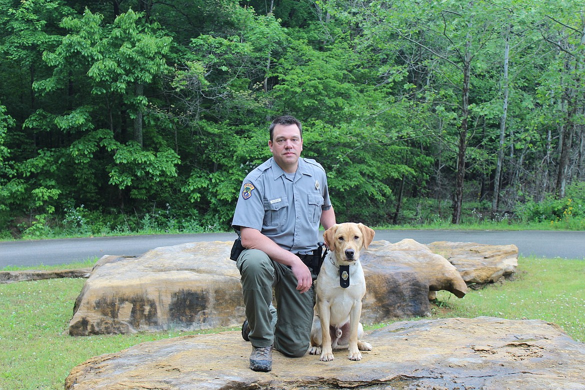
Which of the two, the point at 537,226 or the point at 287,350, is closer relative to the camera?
the point at 287,350

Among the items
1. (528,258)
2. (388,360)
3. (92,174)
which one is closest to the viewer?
(388,360)

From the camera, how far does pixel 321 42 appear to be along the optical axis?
76.6 ft

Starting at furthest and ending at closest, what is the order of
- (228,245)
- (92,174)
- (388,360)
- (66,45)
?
(92,174) > (66,45) > (228,245) > (388,360)

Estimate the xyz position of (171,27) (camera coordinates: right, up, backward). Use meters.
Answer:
(-4.81, 6.65, -19.61)

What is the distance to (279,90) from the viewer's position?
61.3 ft

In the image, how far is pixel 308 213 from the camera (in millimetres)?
4117

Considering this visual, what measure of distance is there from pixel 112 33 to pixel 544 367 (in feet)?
49.6

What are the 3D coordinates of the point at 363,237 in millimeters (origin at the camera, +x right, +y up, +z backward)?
(547, -324, -3799)

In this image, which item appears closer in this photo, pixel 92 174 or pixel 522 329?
pixel 522 329

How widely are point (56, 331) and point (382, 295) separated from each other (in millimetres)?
4470

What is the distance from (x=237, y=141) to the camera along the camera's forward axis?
18.1m

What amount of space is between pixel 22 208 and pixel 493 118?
19.1 m

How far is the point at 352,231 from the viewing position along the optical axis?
3693mm

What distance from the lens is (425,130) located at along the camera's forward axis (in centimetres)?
1795

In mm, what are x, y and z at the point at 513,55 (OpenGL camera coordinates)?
(8106, 5102, -18125)

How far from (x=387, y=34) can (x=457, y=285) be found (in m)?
12.2

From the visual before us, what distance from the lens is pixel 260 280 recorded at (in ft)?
12.0

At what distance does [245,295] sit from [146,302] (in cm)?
323

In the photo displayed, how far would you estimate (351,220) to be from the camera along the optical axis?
20500mm

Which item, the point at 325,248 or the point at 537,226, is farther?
the point at 537,226

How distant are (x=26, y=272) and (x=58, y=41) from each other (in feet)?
32.1

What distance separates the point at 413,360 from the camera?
376 cm
